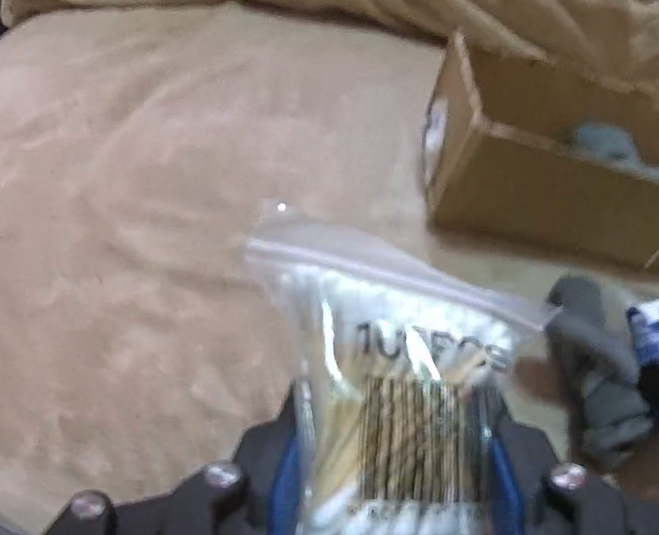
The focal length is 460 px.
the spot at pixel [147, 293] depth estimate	20.6 centimeters
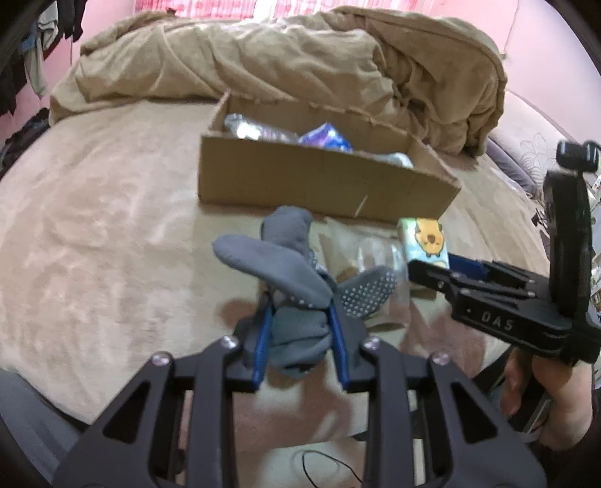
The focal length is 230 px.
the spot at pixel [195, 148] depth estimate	24.7 centimeters
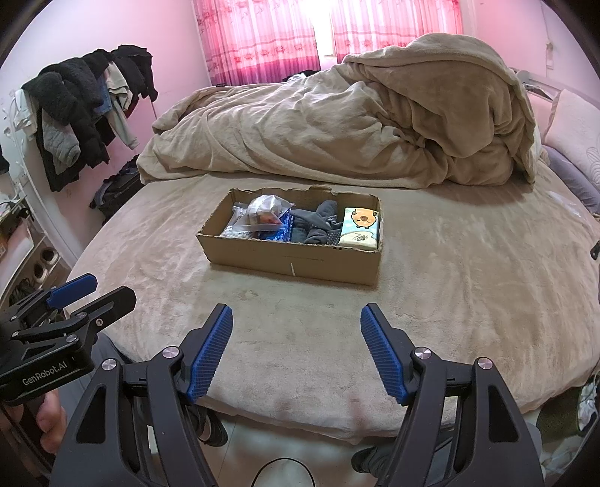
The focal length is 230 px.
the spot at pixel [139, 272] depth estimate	37.0 centimeters
